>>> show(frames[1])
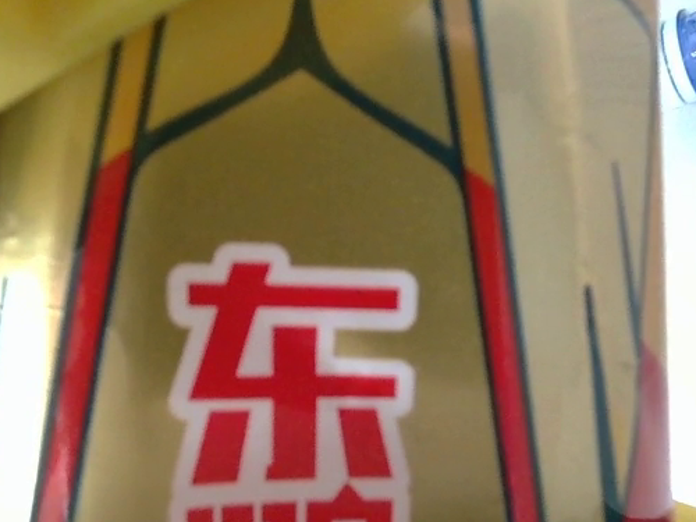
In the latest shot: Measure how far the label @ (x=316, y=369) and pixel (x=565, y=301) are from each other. 2.9 cm
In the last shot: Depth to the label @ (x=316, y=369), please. 5.6 cm
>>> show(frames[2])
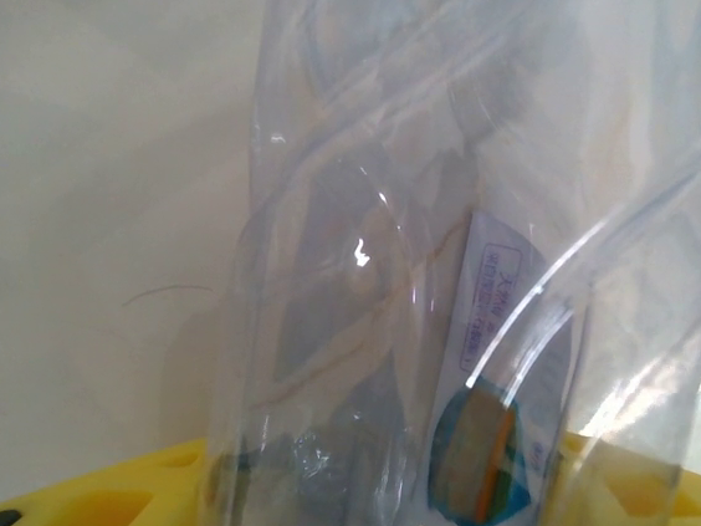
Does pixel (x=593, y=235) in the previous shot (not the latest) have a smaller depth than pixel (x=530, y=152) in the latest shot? Yes
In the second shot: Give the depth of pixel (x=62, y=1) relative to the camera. 8.3 cm
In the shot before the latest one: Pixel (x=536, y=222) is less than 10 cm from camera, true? Yes
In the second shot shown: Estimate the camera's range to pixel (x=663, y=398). 9.1 cm
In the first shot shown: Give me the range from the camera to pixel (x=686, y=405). 19.8 cm
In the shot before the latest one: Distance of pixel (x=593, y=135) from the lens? 6.5 cm
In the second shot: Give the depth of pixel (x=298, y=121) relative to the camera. 8.4 cm
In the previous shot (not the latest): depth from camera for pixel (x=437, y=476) 5.7 cm
